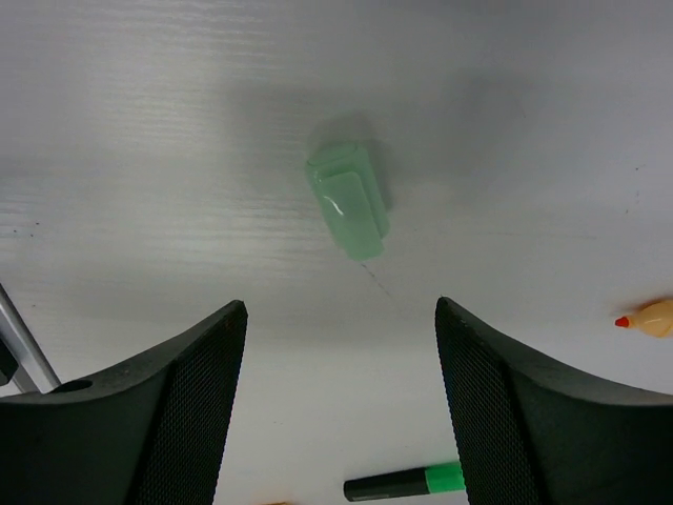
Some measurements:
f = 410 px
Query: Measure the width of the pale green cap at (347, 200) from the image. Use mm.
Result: 23mm
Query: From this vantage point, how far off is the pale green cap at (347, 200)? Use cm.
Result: 15.1cm
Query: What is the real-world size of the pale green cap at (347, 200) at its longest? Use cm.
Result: 4.7cm
